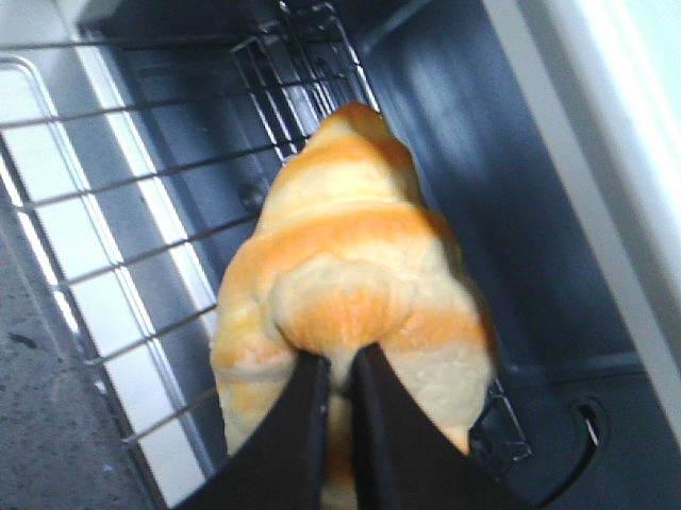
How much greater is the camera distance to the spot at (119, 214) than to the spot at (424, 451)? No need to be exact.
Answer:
12 centimetres
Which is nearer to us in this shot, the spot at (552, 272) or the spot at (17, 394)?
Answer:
the spot at (17, 394)
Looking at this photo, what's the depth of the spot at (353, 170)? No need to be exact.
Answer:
14 centimetres
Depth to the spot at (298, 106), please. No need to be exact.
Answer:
27 centimetres
